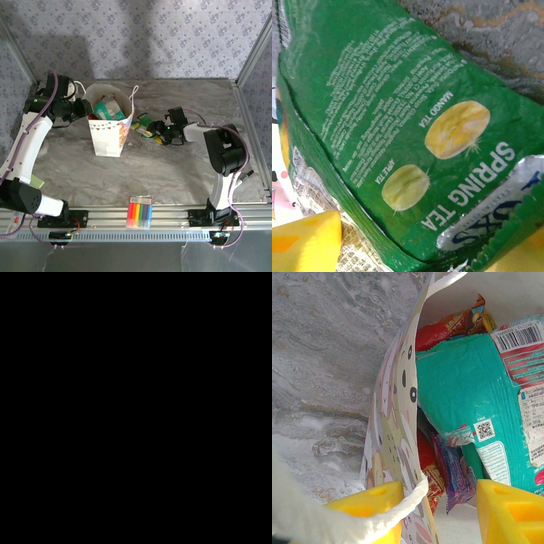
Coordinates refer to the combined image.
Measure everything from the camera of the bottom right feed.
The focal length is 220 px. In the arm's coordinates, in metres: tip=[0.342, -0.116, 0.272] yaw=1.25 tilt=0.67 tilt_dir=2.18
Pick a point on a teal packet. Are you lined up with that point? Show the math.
Teal packet: at (506, 402)
Spot straight below the gripper: (367, 445)
Offset right in the image ≈ 0.061 m
Offset up in the image ≈ 0.041 m
Image right, in the arm's axes = (cos(yaw), sin(yaw)) = (cos(1.25), sin(1.25)) = (0.315, 0.949)
Image up, in the arm's axes = (-sin(yaw), cos(yaw)) = (-0.949, 0.315)
Move = offset right · image right + offset up · image up = 0.061 · (0.315, 0.949) + 0.041 · (-0.949, 0.315) = (-0.020, 0.071) m
Target = tip + move = (0.342, -0.116) + (-0.020, 0.071) = (0.322, -0.045) m
Length of the move = √((-0.020)² + 0.071²) = 0.074 m
Lined up (within 0.02 m)? 0.074 ≥ 0.02, so no
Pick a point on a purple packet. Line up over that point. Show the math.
Purple packet: at (453, 470)
Spot straight below the gripper: (367, 445)
Offset right in the image ≈ 0.052 m
Offset up in the image ≈ -0.011 m
Image right, in the arm's axes = (cos(yaw), sin(yaw)) = (cos(1.25), sin(1.25)) = (0.315, 0.949)
Image up, in the arm's axes = (-sin(yaw), cos(yaw)) = (-0.949, 0.315)
Move = offset right · image right + offset up · image up = 0.052 · (0.315, 0.949) + (-0.011) · (-0.949, 0.315) = (0.027, 0.046) m
Target = tip + move = (0.342, -0.116) + (0.027, 0.046) = (0.369, -0.070) m
Length of the move = √(0.027² + 0.046²) = 0.053 m
Lined up before the move (within 0.02 m)? 0.053 ≥ 0.02, so no
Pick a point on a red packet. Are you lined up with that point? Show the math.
Red packet: at (444, 328)
Spot straight below the gripper: (367, 445)
Offset right in the image ≈ 0.037 m
Offset up in the image ≈ 0.104 m
Image right, in the arm's axes = (cos(yaw), sin(yaw)) = (cos(1.25), sin(1.25)) = (0.315, 0.949)
Image up, in the arm's axes = (-sin(yaw), cos(yaw)) = (-0.949, 0.315)
Move = offset right · image right + offset up · image up = 0.037 · (0.315, 0.949) + 0.104 · (-0.949, 0.315) = (-0.087, 0.068) m
Target = tip + move = (0.342, -0.116) + (-0.087, 0.068) = (0.255, -0.048) m
Length of the move = √((-0.087)² + 0.068²) = 0.110 m
Lined up (within 0.02 m)? 0.110 ≥ 0.02, so no
